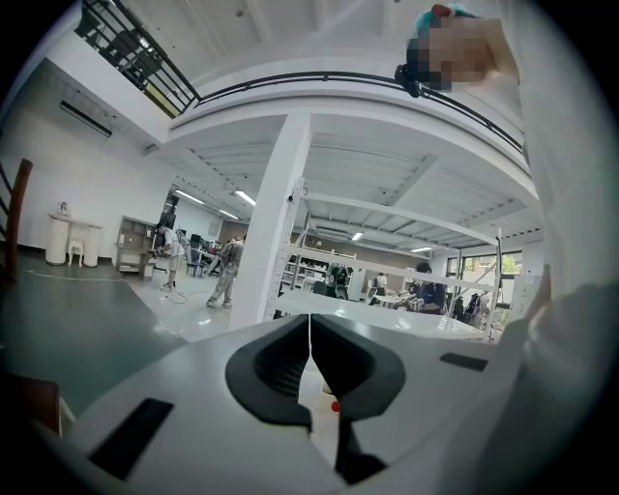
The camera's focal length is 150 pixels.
* **pixel (391, 210) ↔ pixel (323, 200) distance (m):** 0.50
* **camera depth of pixel (241, 222) (m):** 4.36
* **depth reading for pixel (242, 170) (m):** 2.78
* **measured depth of pixel (206, 334) (m):** 1.76
* **Euclidean distance pixel (191, 281) to pixel (206, 334) (m):** 2.71
